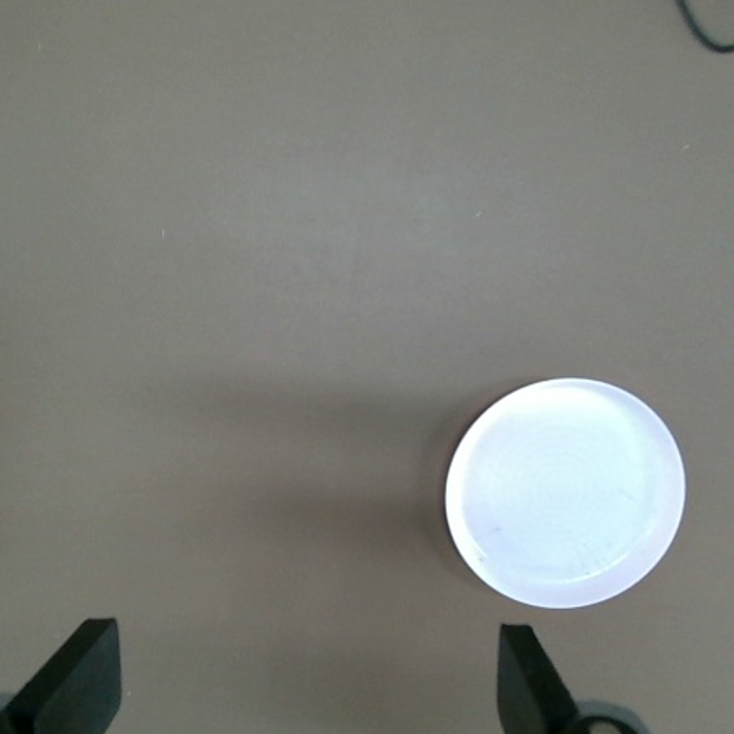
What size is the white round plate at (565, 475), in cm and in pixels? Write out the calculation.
True size ≈ 18.5 cm
Edge pixels: (445, 493), (684, 493)
Size in the image = 684 - 445 = 239 px
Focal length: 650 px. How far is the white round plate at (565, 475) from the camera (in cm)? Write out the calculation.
Distance from the camera = focal length × true size / size in the image = 650 × 18.5 / 239 = 50.3 cm
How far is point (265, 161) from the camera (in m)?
0.482
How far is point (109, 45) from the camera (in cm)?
47.2
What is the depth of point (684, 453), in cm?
51.0
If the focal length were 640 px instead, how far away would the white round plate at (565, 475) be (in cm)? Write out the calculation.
Distance from the camera = focal length × true size / size in the image = 640 × 18.5 / 239 = 49.5 cm
